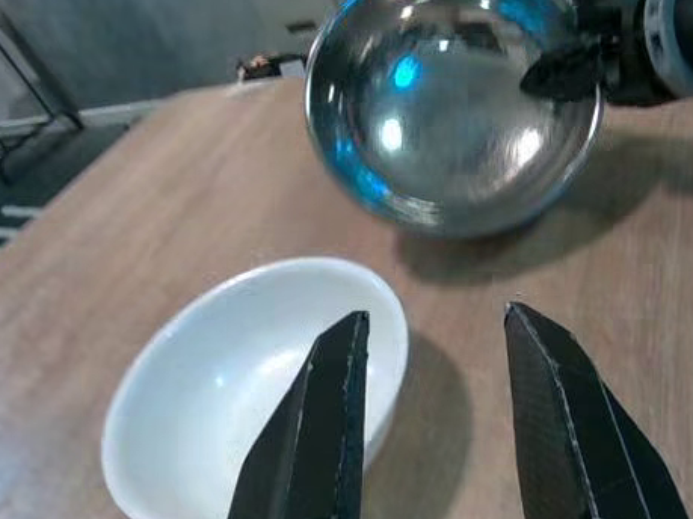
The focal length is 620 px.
Input: what depth is the point at 204,159 at
Report lengths in centimetres. Answer in a sentence.
Output: From the lens, the point at 204,159 is about 63.7 centimeters away.
Input: Can you estimate how far the point at 204,159 is from the point at 391,400? Report lengths in centimetres. Answer in a sentence.
Output: The distance of the point at 391,400 from the point at 204,159 is about 44.7 centimeters.
Input: The point at 598,227 or the point at 391,400: which one is nearer the camera? Answer in a sentence.
Output: Of the point at 598,227 and the point at 391,400, the lower depth value goes to the point at 391,400.
Input: Quick one: depth of the point at 556,211? Report lengths in centimetres. Answer in a sentence.
Output: The estimated depth of the point at 556,211 from the camera is 36.8 centimeters.
Input: Tell me how far into the scene the point at 391,156 sits, measured from the camera. Report lengths in centimetres. Answer in a sentence.
Output: Measured from the camera, the point at 391,156 is 39.0 centimeters away.
Input: How much farther away does the point at 117,171 sit than the point at 296,314? Report lengths in centimetres. Answer in a sentence.
Output: Compared with the point at 296,314, the point at 117,171 is farther from the lens by 34.3 centimeters.
